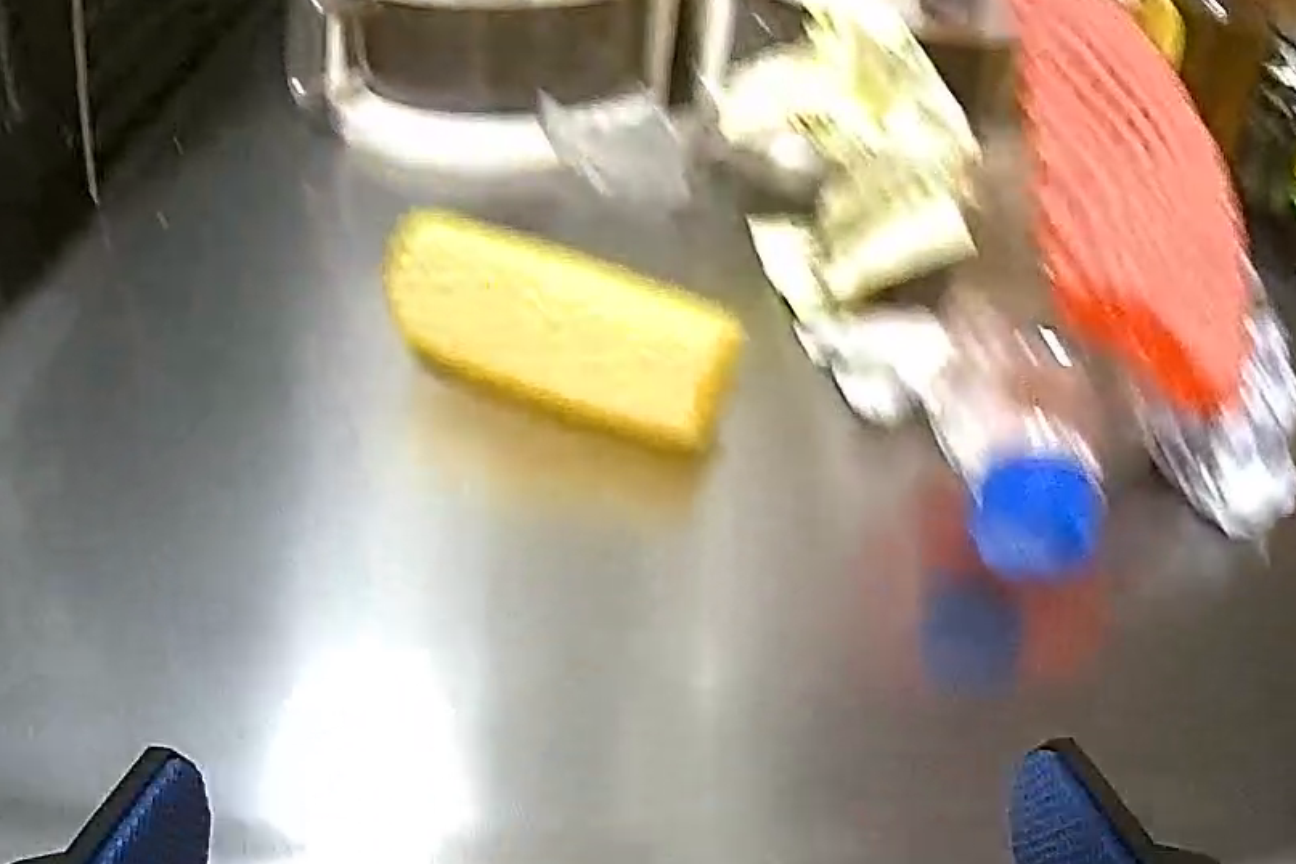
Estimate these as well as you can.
If you removed whichever of the yellow sponge or the blue cap at (1036, 509) is further left in the image, which would remain?
The blue cap
Suppose the image is rotated 180 degrees. Which of the blue cap at (1036, 509) or the yellow sponge would end up nearer the top edge?
The blue cap
To set a cup at the far left of the pair in the image, next to which object should it go, the yellow sponge or the blue cap at (1036, 509)?
The yellow sponge
Moving your eyes upward from the bottom of the picture, which do you hit first: the yellow sponge or the blue cap at (1036, 509)?
The blue cap
